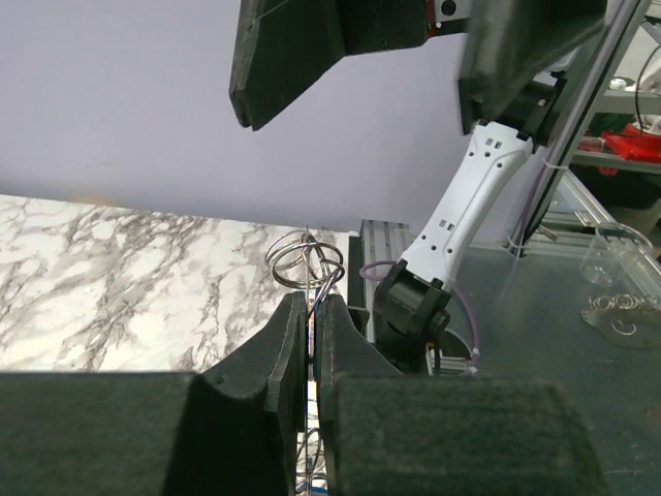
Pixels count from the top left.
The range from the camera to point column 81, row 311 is 56 cm.
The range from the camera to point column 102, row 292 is 60 cm.
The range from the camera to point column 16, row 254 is 64 cm.
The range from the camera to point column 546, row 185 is 70 cm.
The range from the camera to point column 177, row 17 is 59 cm.
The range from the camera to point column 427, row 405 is 3 cm.
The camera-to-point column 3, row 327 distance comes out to 53 cm.
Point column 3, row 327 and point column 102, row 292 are 12 cm apart.
